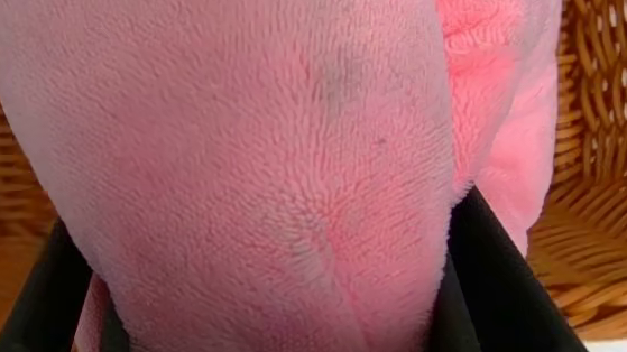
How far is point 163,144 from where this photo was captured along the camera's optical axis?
0.071 meters

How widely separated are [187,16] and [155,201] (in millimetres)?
19

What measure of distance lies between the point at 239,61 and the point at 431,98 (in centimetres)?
2.0

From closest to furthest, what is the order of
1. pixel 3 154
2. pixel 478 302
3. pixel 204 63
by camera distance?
1. pixel 204 63
2. pixel 478 302
3. pixel 3 154

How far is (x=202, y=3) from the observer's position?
6.9cm

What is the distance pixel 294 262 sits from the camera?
0.242 ft

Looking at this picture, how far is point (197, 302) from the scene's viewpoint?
75mm

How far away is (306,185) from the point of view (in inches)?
2.81

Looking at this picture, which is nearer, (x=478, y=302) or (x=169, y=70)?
(x=169, y=70)

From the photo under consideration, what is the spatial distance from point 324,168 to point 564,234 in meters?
0.192

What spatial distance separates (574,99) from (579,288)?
10.2 centimetres

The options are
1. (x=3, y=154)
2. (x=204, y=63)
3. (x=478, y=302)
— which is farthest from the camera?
(x=3, y=154)

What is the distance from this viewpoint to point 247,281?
0.243 ft

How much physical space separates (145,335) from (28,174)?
0.206m

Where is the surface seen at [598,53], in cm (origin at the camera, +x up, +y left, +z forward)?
(4.3, -9.8, 27.3)

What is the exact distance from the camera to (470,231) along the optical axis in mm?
96

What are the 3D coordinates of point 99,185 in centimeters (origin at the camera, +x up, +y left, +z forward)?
(-0.1, 2.2, 7.2)

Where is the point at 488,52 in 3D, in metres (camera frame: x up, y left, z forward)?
(0.015, -0.020, 0.091)

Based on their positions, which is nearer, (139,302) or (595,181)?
(139,302)

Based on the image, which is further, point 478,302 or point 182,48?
point 478,302

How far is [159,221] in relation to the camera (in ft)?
0.238

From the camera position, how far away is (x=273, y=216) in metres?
0.072
